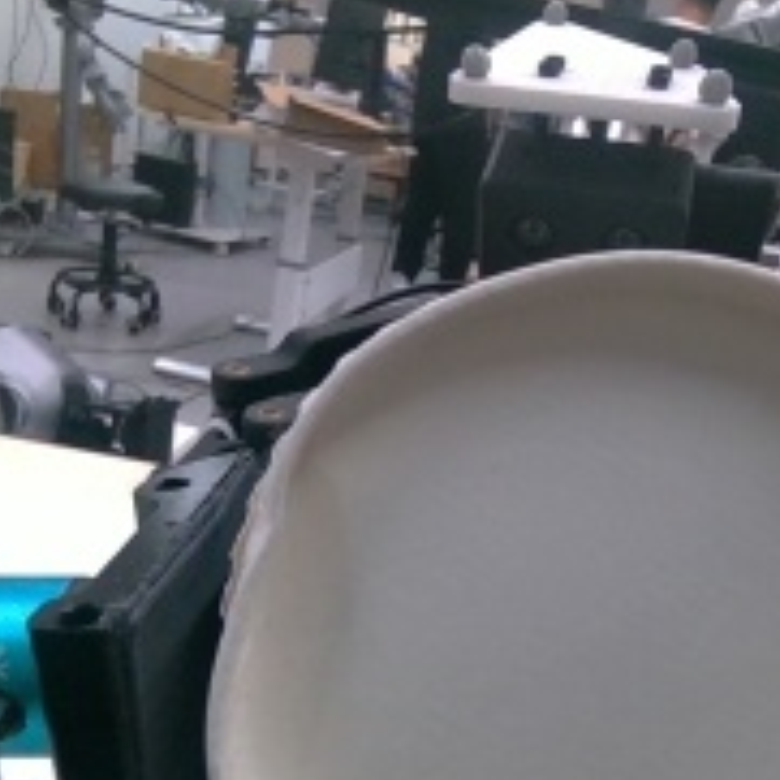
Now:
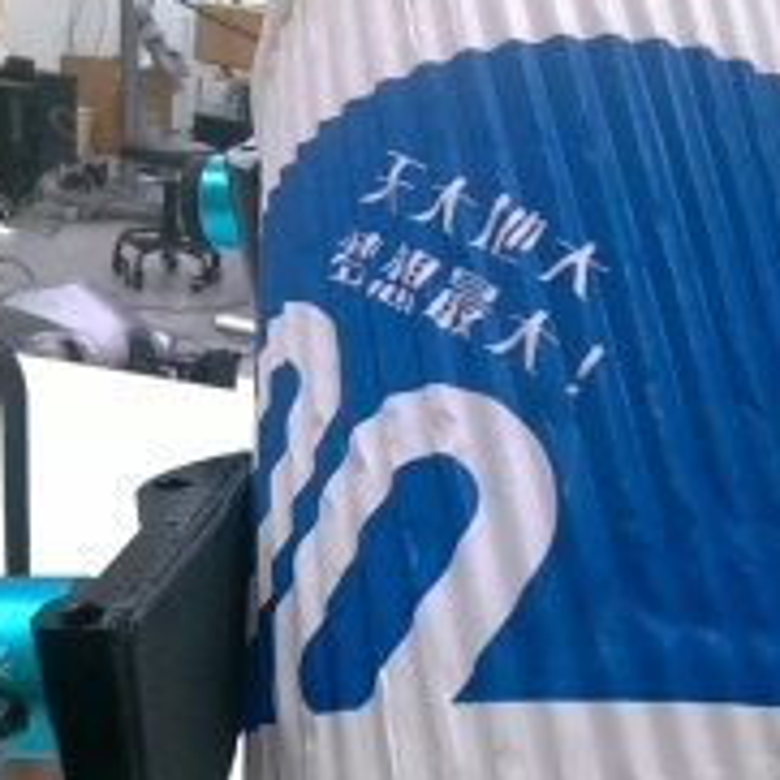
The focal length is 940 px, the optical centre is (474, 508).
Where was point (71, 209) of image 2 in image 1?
[5, 244]
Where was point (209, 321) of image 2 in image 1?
[146, 363]
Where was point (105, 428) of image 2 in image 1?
[38, 503]
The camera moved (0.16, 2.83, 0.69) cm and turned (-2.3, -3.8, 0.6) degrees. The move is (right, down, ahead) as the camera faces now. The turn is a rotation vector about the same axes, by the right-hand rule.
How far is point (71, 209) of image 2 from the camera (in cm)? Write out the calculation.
Same point in image 1: (5, 244)
Lens distortion: small
With the camera's turn undone = (5, 244) rotated by (2.3, 3.8, -0.6) degrees = (73, 216)
Shift in y = 216 − 209 = 7 px, too small to triangulate
Depth by eye ≈ 363.2 cm
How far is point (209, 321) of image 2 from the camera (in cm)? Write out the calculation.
Same point in image 1: (146, 363)
Lens distortion: small
With the camera's turn undone = (146, 363) rotated by (2.3, 3.8, -0.6) degrees = (211, 331)
Shift in y = 331 − 321 = 10 px
Pixels from centre = 331 − 508 = -177 px
Depth = (focal length × move down − pixels from centre × move ahead) ÷ shift = (940 × 2.83 − (-177) × 0.69) ÷ 10 = (2660.2 − (-122.13)) ÷ 10 = 2782.33 ÷ 10 = 278.2 cm
